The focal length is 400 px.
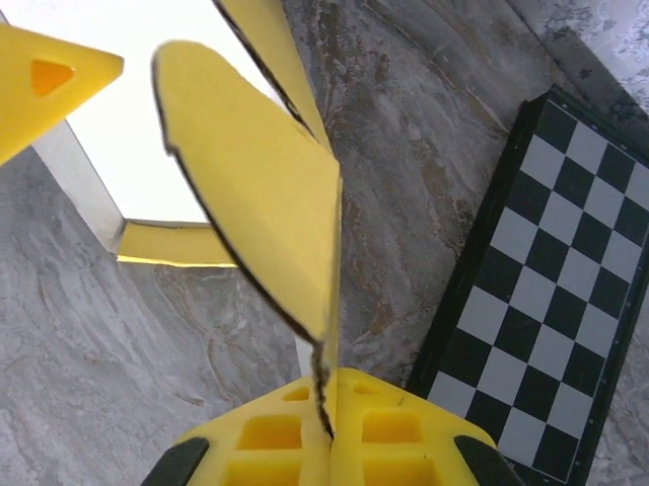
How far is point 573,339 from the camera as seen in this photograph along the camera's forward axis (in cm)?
36.5

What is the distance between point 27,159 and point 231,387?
0.24 m

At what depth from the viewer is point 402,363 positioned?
365mm

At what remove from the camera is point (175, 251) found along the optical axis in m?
0.30

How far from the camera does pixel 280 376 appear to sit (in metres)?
0.34

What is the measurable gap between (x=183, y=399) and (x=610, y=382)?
0.39 meters

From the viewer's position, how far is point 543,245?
14.39 inches

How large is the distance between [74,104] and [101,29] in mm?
155

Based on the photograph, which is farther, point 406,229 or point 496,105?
point 496,105

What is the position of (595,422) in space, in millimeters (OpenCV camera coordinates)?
(251, 167, 364)

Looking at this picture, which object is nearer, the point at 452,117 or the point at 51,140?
the point at 51,140

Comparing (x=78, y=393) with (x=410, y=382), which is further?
(x=410, y=382)

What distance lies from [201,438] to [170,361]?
280 millimetres

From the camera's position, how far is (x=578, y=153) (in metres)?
0.38

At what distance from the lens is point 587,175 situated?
384 millimetres

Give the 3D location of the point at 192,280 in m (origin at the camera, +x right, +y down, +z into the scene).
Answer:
(-0.110, 0.031, 0.325)

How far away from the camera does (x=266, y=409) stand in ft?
0.24

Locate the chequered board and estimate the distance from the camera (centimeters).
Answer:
(548, 294), 36.2 centimeters
